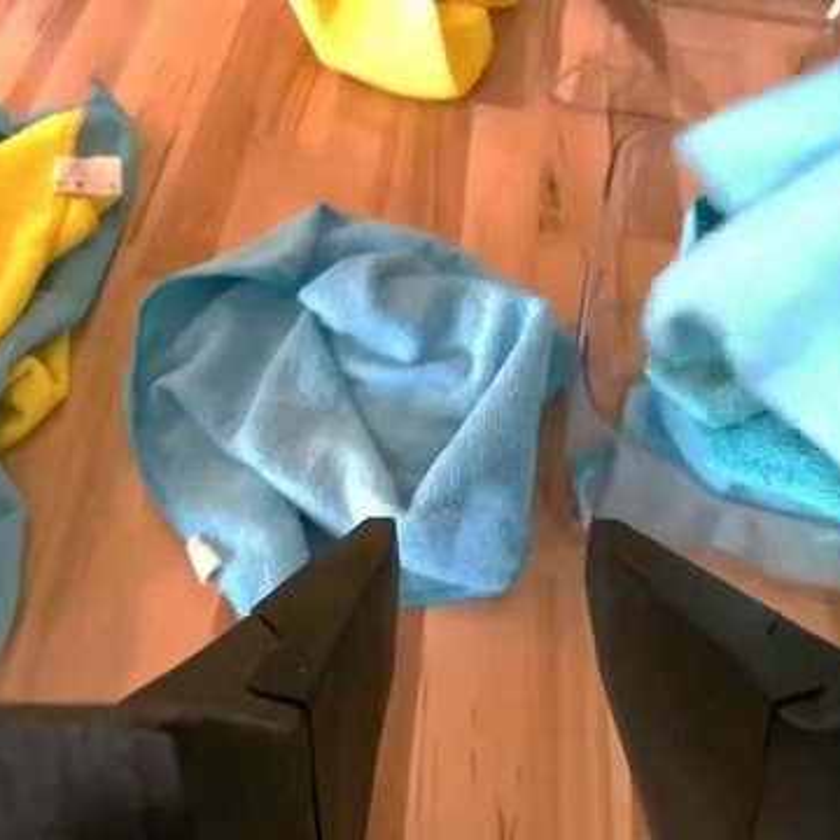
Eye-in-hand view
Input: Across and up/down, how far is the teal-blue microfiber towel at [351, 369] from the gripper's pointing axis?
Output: Left by 5.0 cm / down by 4.2 cm.
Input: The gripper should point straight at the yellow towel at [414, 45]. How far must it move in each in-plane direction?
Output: Left by 2.3 cm / up by 11.5 cm.
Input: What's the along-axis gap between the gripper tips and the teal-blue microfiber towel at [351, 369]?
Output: 24.9 cm.
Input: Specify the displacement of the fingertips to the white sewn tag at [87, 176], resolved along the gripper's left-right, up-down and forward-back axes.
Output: Left by 18.7 cm / up by 4.5 cm / forward by 30.6 cm.
